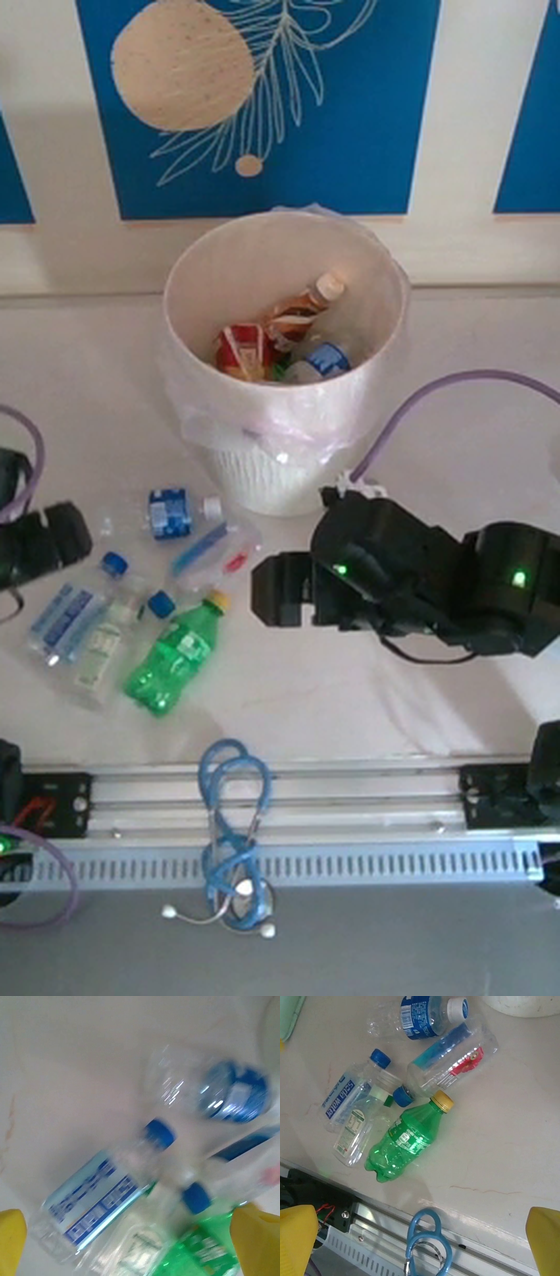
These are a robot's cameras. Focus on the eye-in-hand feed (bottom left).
Give the straight-line distance between the blue label at (97, 1197) and the tool tip. Give it in centimetres. Reply in plain English. Measured from the fingertips, the blue label at (97, 1197) is 11.2 centimetres away.
